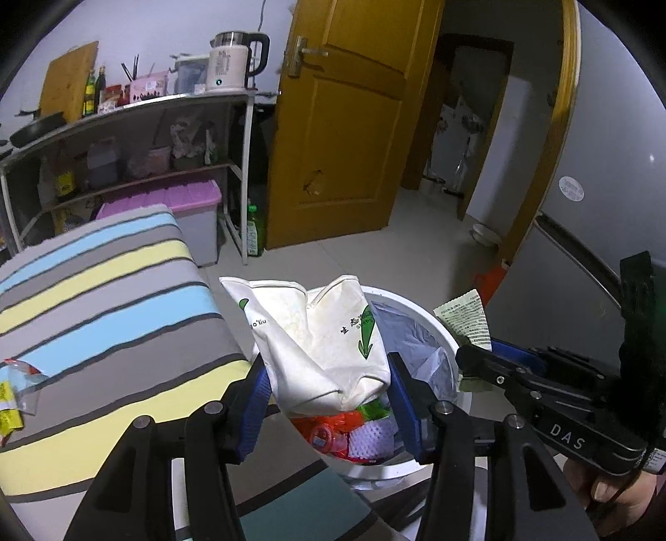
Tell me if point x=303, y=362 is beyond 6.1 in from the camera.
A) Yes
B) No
B
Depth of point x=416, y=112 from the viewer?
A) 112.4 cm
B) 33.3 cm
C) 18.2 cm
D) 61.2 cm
A
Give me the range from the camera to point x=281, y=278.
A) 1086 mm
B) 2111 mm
A
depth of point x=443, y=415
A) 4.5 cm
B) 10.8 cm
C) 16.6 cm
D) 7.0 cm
D
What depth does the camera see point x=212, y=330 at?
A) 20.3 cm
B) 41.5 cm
A
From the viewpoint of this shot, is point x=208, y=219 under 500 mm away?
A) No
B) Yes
A
